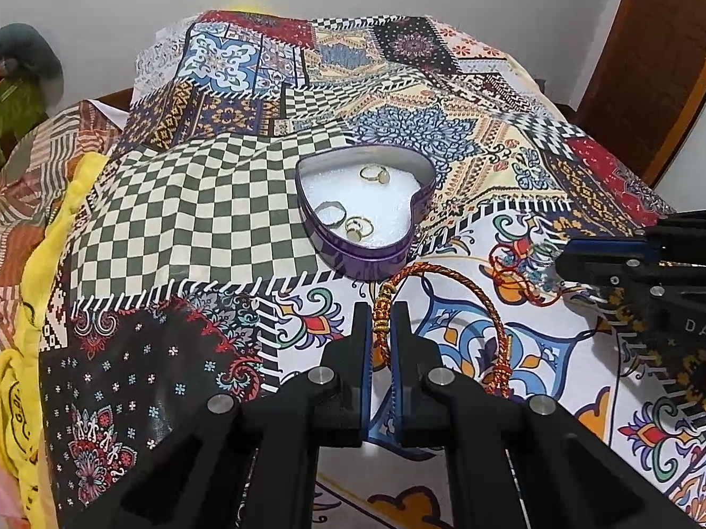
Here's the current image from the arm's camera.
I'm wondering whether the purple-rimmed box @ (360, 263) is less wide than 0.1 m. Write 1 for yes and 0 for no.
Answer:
1
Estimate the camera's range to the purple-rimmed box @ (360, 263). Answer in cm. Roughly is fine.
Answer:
The estimated depth of the purple-rimmed box @ (360, 263) from the camera is 19 cm.
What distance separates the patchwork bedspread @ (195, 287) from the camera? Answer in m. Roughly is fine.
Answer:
The depth of the patchwork bedspread @ (195, 287) is 0.18 m.
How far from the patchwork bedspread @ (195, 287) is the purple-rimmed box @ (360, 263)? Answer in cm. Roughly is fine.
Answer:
A straight line from the purple-rimmed box @ (360, 263) to the patchwork bedspread @ (195, 287) would be 11 cm long.
